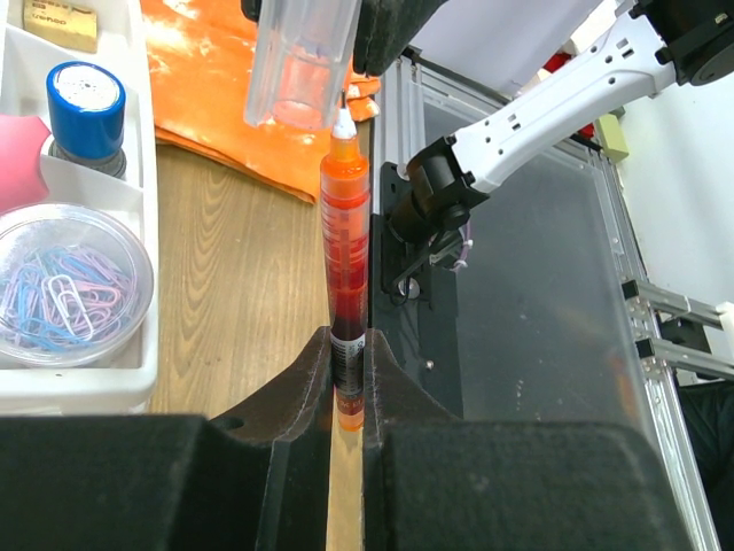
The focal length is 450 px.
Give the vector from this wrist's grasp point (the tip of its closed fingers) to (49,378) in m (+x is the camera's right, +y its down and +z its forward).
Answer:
(-0.104, 0.015, 0.004)

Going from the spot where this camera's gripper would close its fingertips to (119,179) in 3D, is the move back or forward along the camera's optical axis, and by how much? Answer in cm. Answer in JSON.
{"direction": "forward", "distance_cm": 7.4}

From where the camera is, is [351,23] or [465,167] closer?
[351,23]

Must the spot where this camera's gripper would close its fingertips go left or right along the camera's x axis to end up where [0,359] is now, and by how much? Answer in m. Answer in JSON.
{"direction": "left", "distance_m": 0.118}

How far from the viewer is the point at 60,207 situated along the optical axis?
0.548 ft

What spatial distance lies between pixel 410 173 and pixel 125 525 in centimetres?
50.3

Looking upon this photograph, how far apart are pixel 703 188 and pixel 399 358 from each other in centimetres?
216.9

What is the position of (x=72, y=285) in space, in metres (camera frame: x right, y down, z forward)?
(-0.116, 0.002, 0.173)

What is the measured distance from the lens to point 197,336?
424mm

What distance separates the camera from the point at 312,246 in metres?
0.526

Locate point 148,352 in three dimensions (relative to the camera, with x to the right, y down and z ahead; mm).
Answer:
(-93, 30, 188)

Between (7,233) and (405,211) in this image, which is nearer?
(7,233)

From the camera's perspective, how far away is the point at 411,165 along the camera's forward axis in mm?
504

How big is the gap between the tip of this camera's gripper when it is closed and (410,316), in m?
0.407

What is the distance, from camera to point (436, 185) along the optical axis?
1.566ft

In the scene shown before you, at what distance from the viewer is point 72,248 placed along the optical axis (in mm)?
173

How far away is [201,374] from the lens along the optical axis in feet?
1.353

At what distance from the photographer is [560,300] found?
705 millimetres

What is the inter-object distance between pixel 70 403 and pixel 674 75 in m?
0.470

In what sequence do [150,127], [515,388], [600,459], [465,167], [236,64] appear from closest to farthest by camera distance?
[600,459]
[150,127]
[465,167]
[236,64]
[515,388]

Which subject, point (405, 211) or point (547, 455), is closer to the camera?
point (547, 455)

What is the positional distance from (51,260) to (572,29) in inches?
33.87

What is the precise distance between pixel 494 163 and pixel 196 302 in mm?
323

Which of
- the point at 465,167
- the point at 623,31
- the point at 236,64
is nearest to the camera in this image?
the point at 623,31

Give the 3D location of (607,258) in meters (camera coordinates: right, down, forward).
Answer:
(0.435, -0.041, 0.818)

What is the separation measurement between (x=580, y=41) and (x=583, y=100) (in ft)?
2.066

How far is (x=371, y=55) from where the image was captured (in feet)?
0.218
